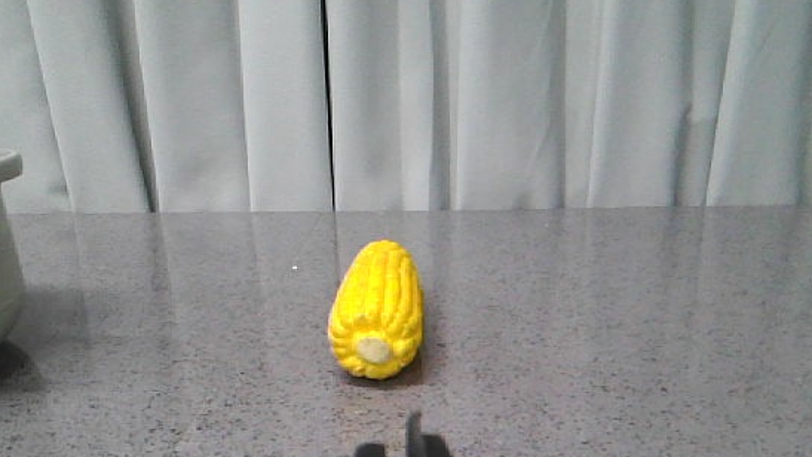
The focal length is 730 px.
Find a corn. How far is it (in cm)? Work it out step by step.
Position in the image: (374, 327)
Edges: (331, 310), (422, 310)
Apparent size = 422 - 331 = 91 px
Real size ≈ 5.0 cm
Depth = focal length * real size / apparent size = 730 * 5.0 / 91 = 40.1 cm
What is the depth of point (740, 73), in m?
0.712
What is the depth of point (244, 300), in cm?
52.6
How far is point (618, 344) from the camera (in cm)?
43.6
